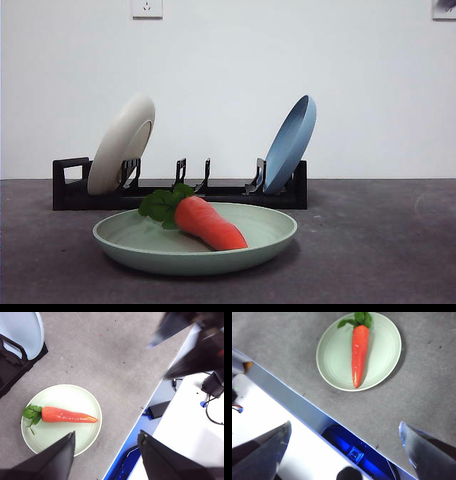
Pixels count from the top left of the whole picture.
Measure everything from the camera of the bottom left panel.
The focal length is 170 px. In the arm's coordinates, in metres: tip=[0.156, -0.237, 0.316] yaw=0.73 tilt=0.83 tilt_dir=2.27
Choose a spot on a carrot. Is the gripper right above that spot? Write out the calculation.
Carrot: at (67, 415)
Spot straight below the gripper: (104, 472)
Offset right in the picture ≈ -0.093 m
Offset up in the picture ≈ 0.127 m
Picture right, in the arm's axes = (cos(yaw), sin(yaw)) = (cos(0.73), sin(0.73)) = (0.745, 0.667)
Picture up, in the arm's axes = (-sin(yaw), cos(yaw)) = (-0.667, 0.745)
Move = offset right · picture right + offset up · picture up = -0.093 · (0.745, 0.667) + 0.127 · (-0.667, 0.745) = (-0.154, 0.033) m
Goal = tip + move = (0.156, -0.237) + (-0.154, 0.033) = (0.002, -0.204) m
Length of the move = √((-0.154)² + 0.033²) = 0.157 m
Lined up (within 0.02 m)? 0.157 ≥ 0.02, so no
